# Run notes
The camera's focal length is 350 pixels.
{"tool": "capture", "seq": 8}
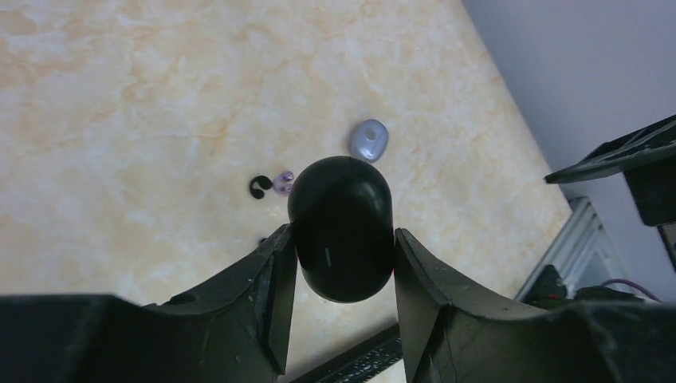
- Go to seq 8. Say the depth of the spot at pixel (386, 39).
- approximately 537 millimeters
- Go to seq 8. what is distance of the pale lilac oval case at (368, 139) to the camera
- approximately 451 millimeters
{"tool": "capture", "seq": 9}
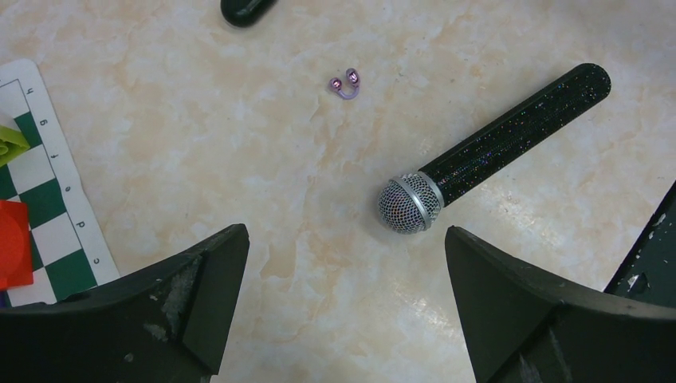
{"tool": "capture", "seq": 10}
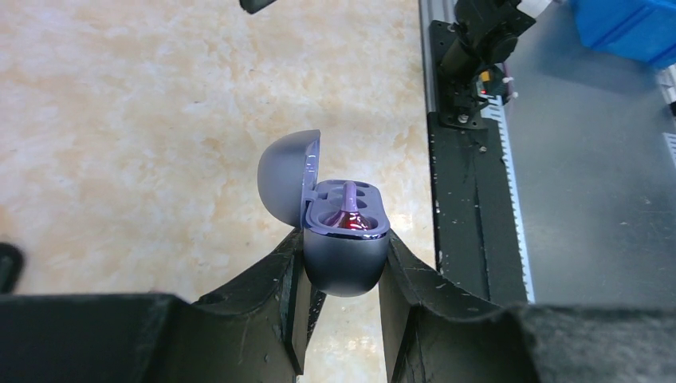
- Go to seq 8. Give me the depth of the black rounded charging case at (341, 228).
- approximately 123 millimeters
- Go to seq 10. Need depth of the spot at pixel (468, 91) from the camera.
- approximately 516 millimeters
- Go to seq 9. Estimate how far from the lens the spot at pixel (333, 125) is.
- approximately 330 millimeters
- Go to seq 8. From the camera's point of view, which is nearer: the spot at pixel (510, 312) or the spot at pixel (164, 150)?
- the spot at pixel (510, 312)
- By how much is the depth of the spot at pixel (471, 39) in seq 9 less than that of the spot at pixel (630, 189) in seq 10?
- 203 millimeters
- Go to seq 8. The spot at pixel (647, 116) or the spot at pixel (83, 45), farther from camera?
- the spot at pixel (647, 116)
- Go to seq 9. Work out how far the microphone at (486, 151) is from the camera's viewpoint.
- approximately 288 millimeters
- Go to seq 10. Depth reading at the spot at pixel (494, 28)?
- approximately 404 millimeters
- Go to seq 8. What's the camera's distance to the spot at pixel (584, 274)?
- approximately 681 millimeters
